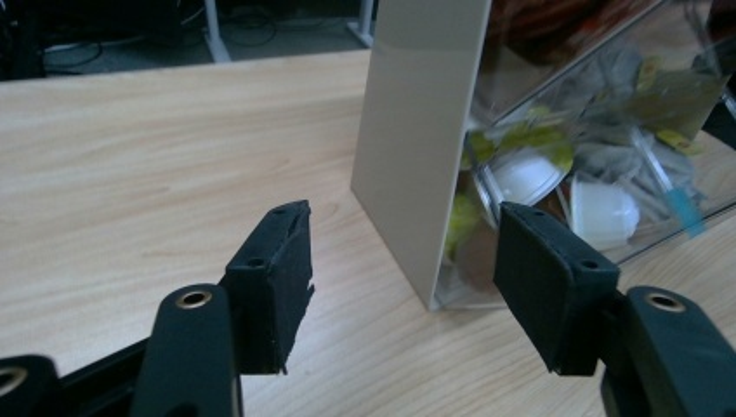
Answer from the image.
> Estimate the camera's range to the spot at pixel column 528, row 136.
about 23.4 cm
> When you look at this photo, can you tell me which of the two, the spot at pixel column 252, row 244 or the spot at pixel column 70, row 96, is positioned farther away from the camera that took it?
the spot at pixel column 70, row 96
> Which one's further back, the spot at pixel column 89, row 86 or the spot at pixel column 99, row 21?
the spot at pixel column 99, row 21
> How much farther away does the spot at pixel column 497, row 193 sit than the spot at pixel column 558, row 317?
about 14.0 cm
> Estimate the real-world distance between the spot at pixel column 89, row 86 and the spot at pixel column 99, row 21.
about 147.6 cm
